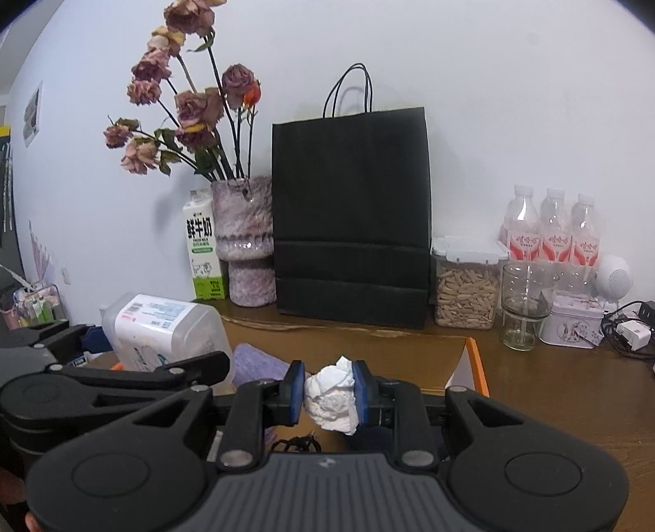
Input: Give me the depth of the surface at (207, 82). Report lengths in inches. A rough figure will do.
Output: 24 inches
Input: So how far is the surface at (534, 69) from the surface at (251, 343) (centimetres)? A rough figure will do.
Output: 64 centimetres
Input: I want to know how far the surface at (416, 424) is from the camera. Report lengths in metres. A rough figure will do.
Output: 0.07 metres
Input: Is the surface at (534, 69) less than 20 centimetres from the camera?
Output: No
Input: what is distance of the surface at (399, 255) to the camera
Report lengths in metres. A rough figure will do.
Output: 0.45 metres
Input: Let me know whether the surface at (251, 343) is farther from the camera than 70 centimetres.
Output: No
